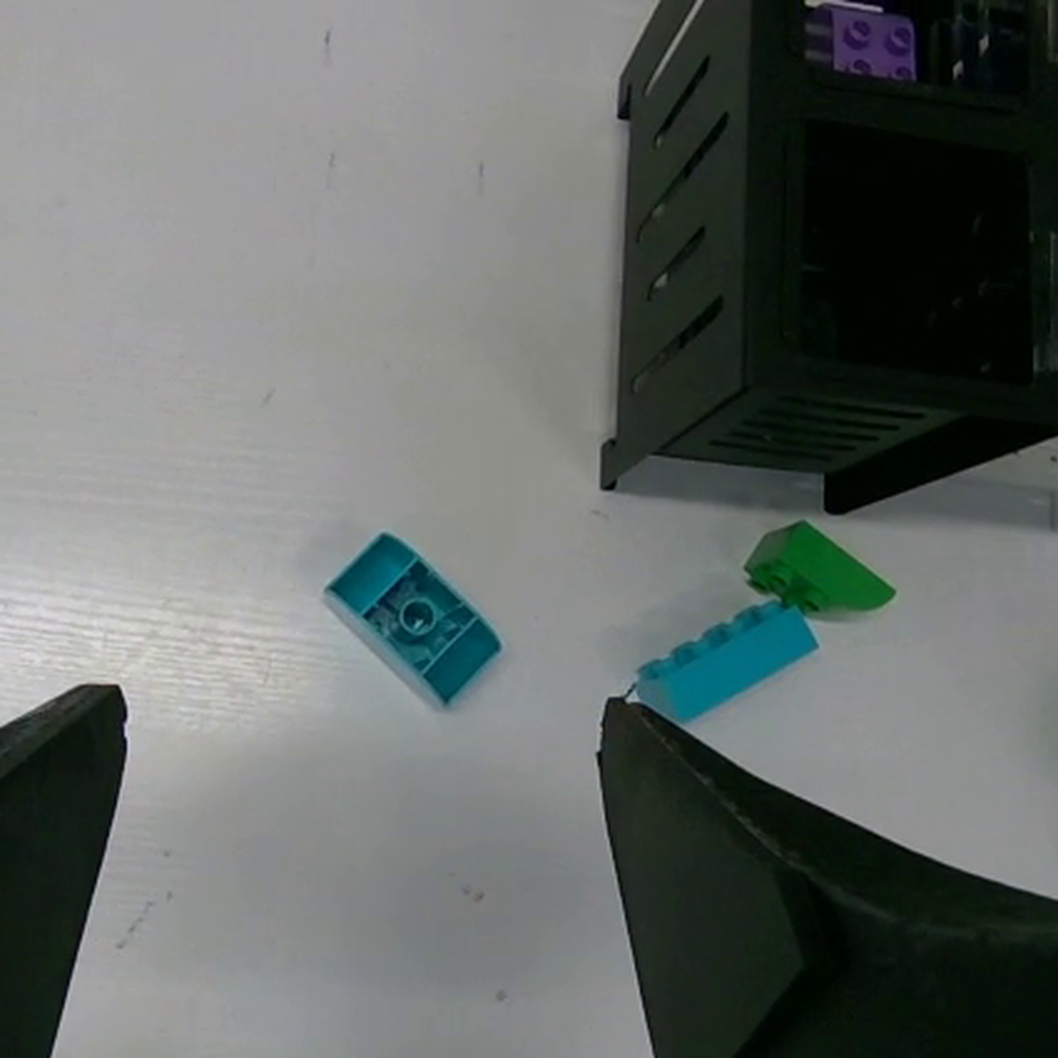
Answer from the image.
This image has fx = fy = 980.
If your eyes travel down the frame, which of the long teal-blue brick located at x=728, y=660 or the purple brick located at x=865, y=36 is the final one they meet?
the long teal-blue brick
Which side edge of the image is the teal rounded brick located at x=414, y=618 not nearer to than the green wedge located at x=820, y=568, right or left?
right
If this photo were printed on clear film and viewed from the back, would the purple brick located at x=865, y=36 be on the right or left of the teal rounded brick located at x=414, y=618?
left
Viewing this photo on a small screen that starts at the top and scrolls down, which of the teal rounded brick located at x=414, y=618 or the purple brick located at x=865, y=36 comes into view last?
the teal rounded brick
